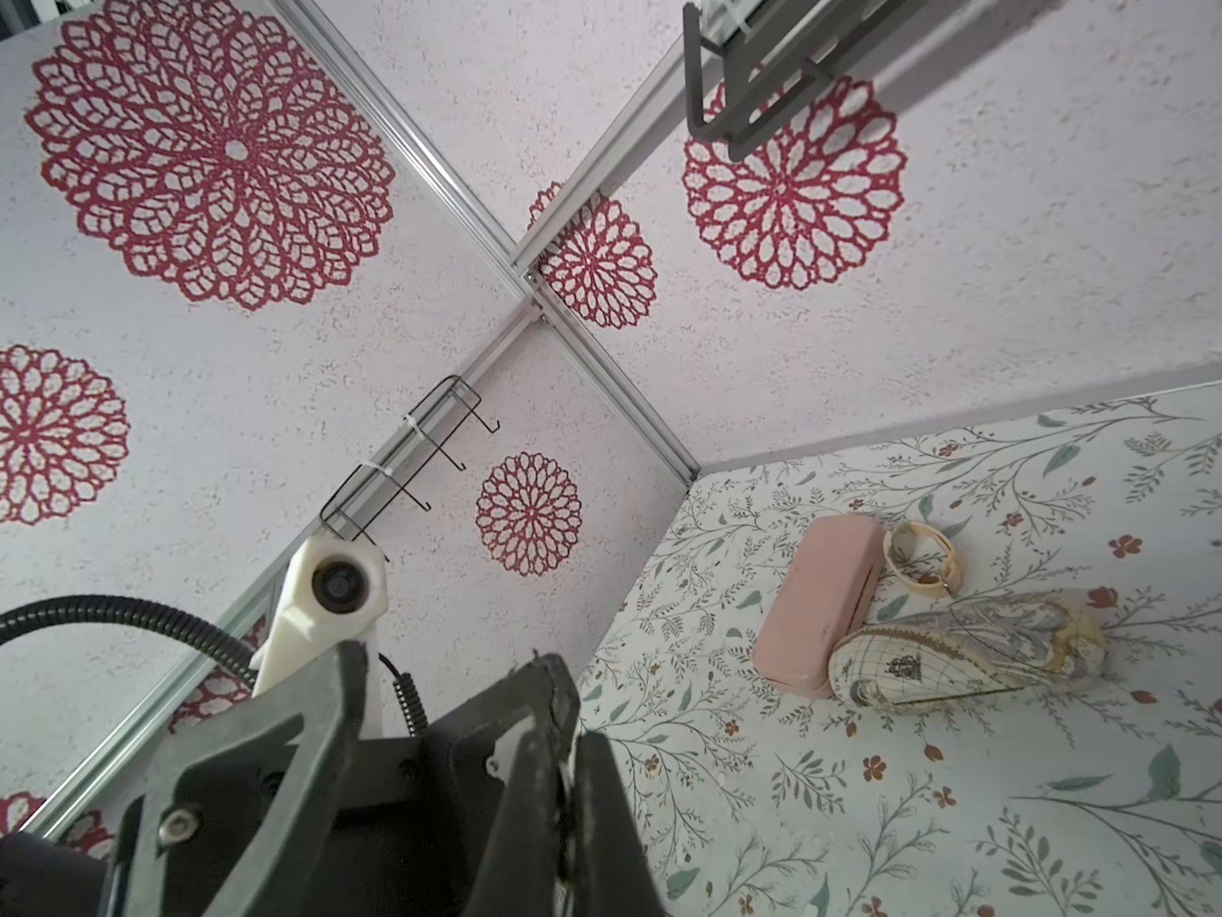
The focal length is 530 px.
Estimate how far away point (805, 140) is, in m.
0.476
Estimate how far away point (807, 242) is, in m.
0.538
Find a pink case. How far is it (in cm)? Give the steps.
Location: (821, 603)
Endpoints: (785, 690), (858, 515)
Size in the image = sqrt((858 - 785)**2 + (690 - 515)**2) = 190 px
Real size ~ 16.7 cm
Depth = focal length * real size / size in the image = 530 * 16.7 / 190 = 46.6 cm
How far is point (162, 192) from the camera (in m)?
0.613
